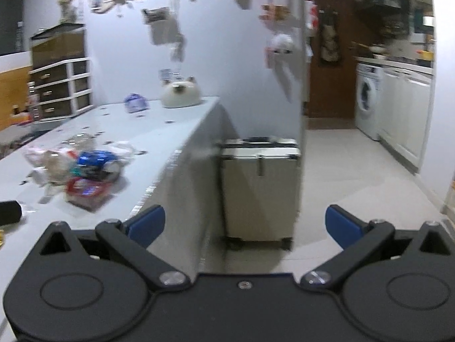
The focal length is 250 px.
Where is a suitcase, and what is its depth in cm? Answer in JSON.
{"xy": [261, 170], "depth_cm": 106.0}
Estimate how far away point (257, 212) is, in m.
1.147
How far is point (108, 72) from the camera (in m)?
1.162
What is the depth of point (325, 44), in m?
2.952
